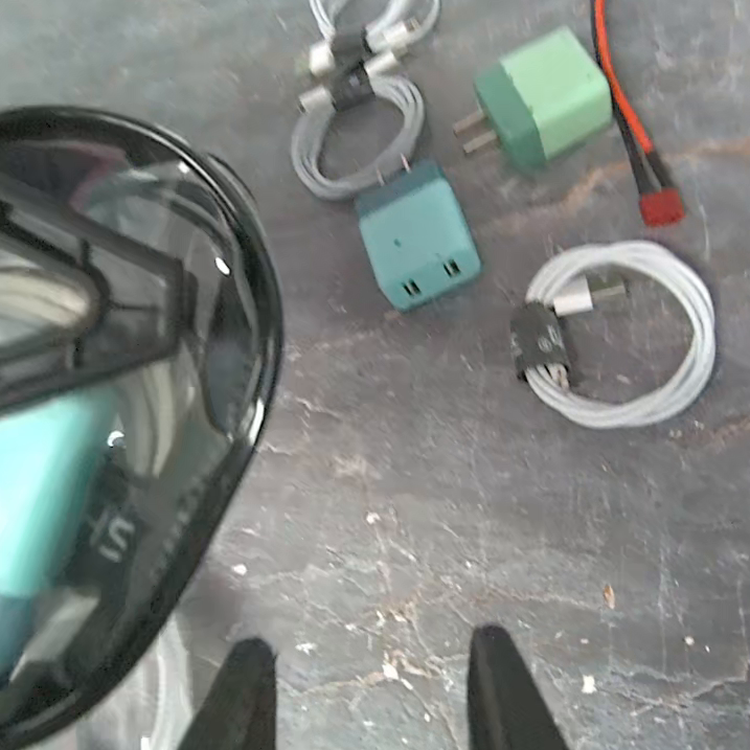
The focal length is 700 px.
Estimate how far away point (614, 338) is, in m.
0.258
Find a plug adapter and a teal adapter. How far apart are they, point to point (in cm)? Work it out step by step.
Plug adapter: pixel (547, 99), depth ≈ 28.6 cm
Teal adapter: pixel (414, 235), depth ≈ 28.4 cm
Gap in the image plane ≈ 7.5 cm
Depth gap = 28.6 - 28.4 = 0.2 cm
Distance = √(gap in the image plane² + depth gap²) = √(7.5² + 0.2²) = 7.5 cm
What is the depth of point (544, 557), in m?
0.235
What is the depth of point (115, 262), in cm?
11.4
